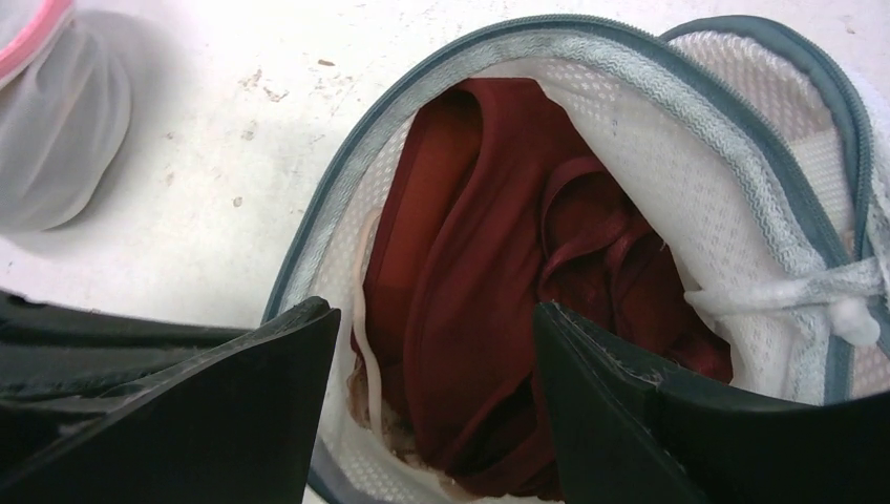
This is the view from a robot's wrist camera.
(1) If this photo were rotated 180 degrees, would the bag at (734, 130) end up left of centre?
Solution: yes
(2) After mirroring the image top-to-bottom, is the bag at (734, 130) on the right or left side?
Solution: right
